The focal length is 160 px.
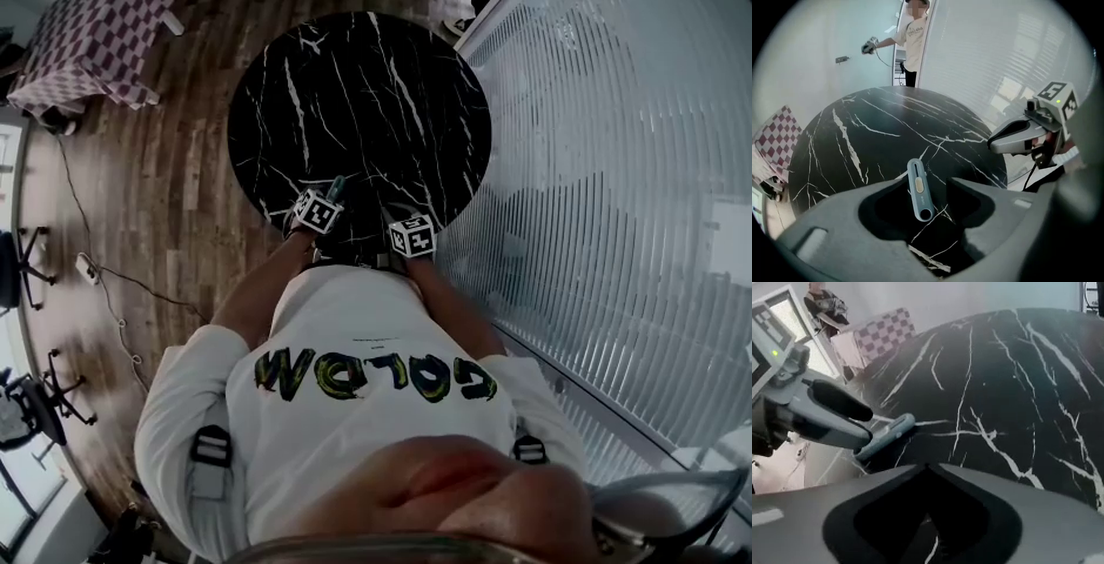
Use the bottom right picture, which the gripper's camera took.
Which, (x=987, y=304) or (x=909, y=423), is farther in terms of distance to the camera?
(x=987, y=304)

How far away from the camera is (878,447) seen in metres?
0.237

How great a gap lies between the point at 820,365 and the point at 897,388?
124.50 inches

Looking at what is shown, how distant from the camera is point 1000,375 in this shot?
0.260 meters

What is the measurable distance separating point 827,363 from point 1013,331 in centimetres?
330.6

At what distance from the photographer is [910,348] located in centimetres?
51.4

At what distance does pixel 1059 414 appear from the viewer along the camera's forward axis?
17.2 cm

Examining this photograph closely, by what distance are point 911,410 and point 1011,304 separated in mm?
1684

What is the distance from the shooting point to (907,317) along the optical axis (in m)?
1.454

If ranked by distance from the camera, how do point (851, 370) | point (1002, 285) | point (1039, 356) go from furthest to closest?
point (851, 370), point (1002, 285), point (1039, 356)

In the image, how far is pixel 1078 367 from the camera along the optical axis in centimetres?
19.8

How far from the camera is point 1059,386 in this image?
7.70 inches

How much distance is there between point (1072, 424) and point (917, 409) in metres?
0.226

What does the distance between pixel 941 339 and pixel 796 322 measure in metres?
3.123

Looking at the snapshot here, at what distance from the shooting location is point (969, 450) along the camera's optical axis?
7.59 inches

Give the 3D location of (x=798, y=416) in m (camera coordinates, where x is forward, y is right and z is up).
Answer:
(0.136, -0.125, 0.001)

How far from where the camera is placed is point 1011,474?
15.6cm

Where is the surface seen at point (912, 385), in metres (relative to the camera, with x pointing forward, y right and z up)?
(0.340, -0.034, 0.080)

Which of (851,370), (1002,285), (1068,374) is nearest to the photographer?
(1068,374)

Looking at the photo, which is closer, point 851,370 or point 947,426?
point 947,426

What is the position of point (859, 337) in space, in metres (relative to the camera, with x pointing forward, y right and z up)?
(1.205, -0.606, 0.714)

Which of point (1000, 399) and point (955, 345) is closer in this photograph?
point (1000, 399)

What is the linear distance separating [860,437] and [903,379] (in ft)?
0.736
